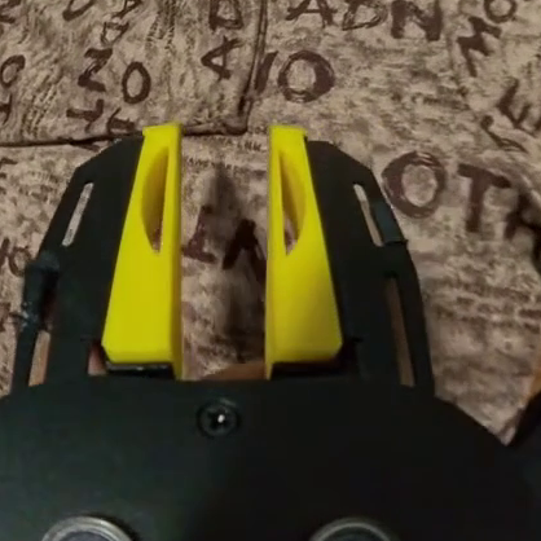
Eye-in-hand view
**Question:** Which of the spot at pixel x=194, y=121 and the spot at pixel x=410, y=407 is at the front, depth-wise? Use a full sentence.
**Answer:** In the comparison between the spot at pixel x=194, y=121 and the spot at pixel x=410, y=407, the closer to the camera is the spot at pixel x=410, y=407.

**Question:** is the spot at pixel x=139, y=1 closer than 10 cm to the camera
**Answer:** No.

**Question:** Does the spot at pixel x=475, y=334 lie farther from the camera than the spot at pixel x=0, y=313?
**Answer:** No.

**Question:** What distance is the spot at pixel x=181, y=23 from the camera at? I need it in cm. Use a full sentence.
**Answer:** The camera is separated from the spot at pixel x=181, y=23 by 23 cm.

**Question:** What's the z-distance of the spot at pixel x=91, y=27 from the camera? I need it in cm. Use a full sentence.
**Answer:** The spot at pixel x=91, y=27 is at a depth of 25 cm.

**Question:** What's the as-the-crow-flies distance from the spot at pixel x=139, y=1 to the spot at pixel x=410, y=407? I need it in cm. Use a full sentence.
**Answer:** The actual distance between the spot at pixel x=139, y=1 and the spot at pixel x=410, y=407 is close to 33 cm.

